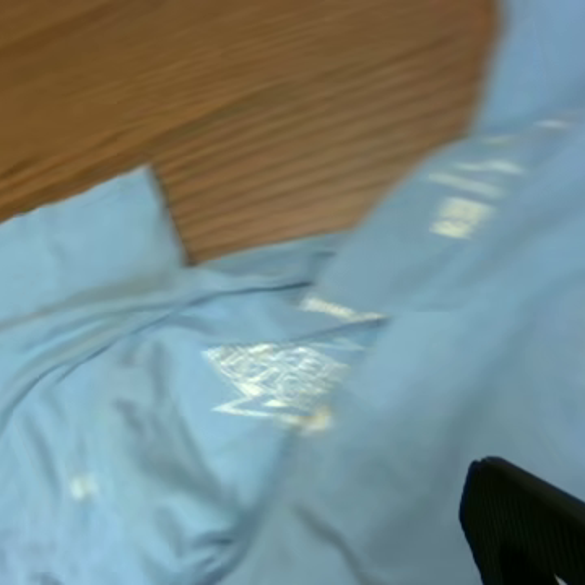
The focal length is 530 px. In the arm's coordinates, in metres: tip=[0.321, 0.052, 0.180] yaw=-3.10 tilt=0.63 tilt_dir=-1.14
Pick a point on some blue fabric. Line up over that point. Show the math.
Blue fabric: pixel (218, 421)
Going straight down, the gripper lands at: (313, 409)
Error right in the image ≈ -0.051 m
Error up in the image ≈ -0.007 m
Image right, in the arm's axes = (cos(yaw), sin(yaw)) = (cos(-3.10), sin(-3.10)) = (-0.999, -0.042)
Image up, in the arm's axes = (-sin(yaw), cos(yaw)) = (0.042, -0.999)
Move = error right · image right + error up · image up = -0.051 · (-0.999, -0.042) + (-0.007) · (0.042, -0.999) = (0.051, 0.009) m
Target = tip + move = (0.321, 0.052) + (0.051, 0.009) = (0.372, 0.061) m
Length of the move = √(0.051² + 0.009²) = 0.052 m
Lined up already (within 0.02 m)? 0.052 ≥ 0.02, so no
